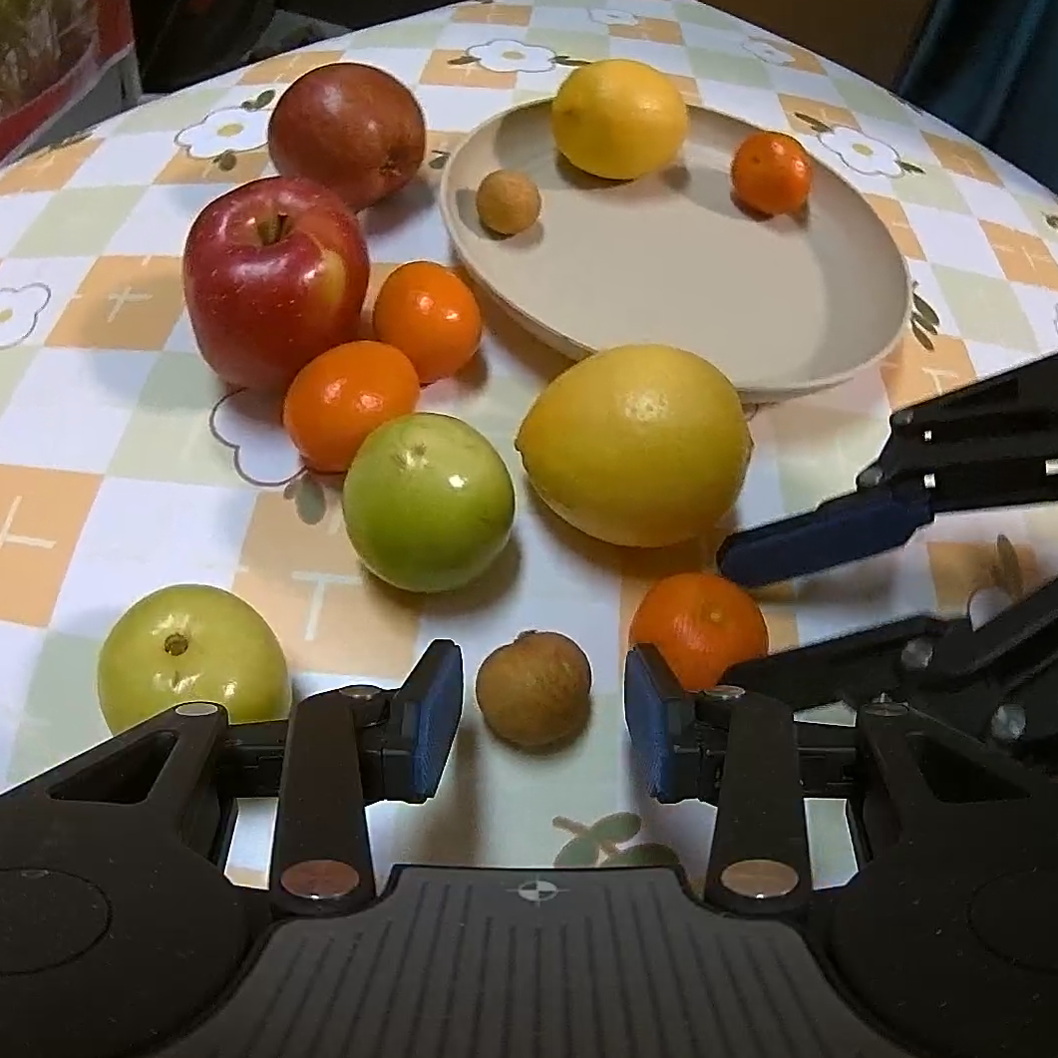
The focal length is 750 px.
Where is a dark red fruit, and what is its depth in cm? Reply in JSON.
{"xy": [346, 132], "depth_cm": 25.5}
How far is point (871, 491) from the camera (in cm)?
18.6
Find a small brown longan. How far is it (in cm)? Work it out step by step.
Pixel: (533, 688)
Endpoints: (533, 631), (533, 753)
Size in pixels = 753 − 631 = 122 px
Actual size ≈ 3.0 cm
Depth = focal length × actual size / size in pixels = 750 × 3.0 / 122 = 18.4 cm
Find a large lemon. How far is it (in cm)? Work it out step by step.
Pixel: (633, 444)
Endpoints: (541, 395), (739, 494)
Size in pixels = √((739 − 541)² + (494 − 395)²) = 221 px
Actual size ≈ 5.9 cm
Depth = focal length × actual size / size in pixels = 750 × 5.9 / 221 = 20.0 cm
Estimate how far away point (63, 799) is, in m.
0.07
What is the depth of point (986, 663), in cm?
12.7
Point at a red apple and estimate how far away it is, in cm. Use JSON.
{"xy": [276, 279], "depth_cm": 19.7}
